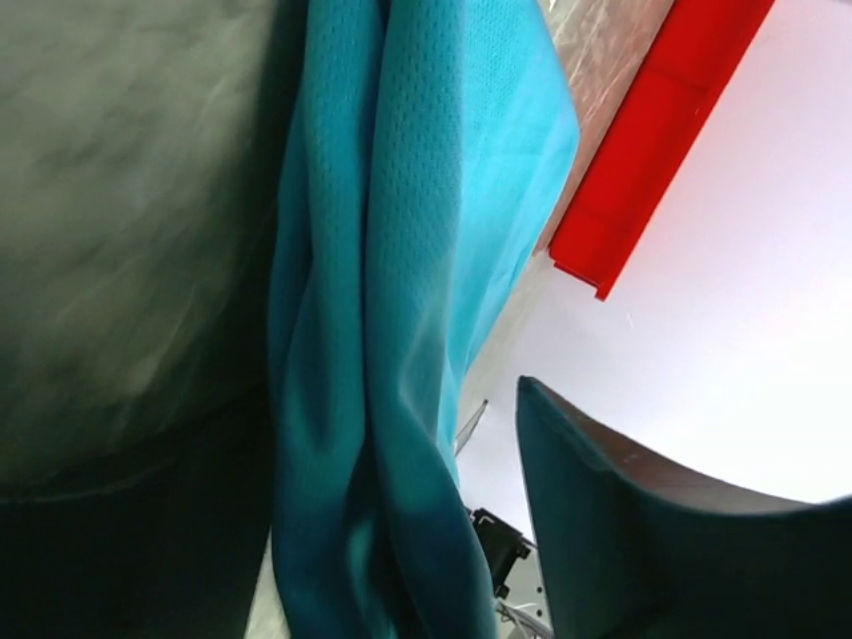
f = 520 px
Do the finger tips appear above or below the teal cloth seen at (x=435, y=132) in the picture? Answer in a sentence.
The finger tips appear below the teal cloth seen at (x=435, y=132) in the picture.
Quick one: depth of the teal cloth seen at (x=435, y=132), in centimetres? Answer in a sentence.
The range from the camera to the teal cloth seen at (x=435, y=132) is 8.8 centimeters.
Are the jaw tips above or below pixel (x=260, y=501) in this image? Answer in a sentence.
The jaw tips appear above pixel (x=260, y=501) in the image.
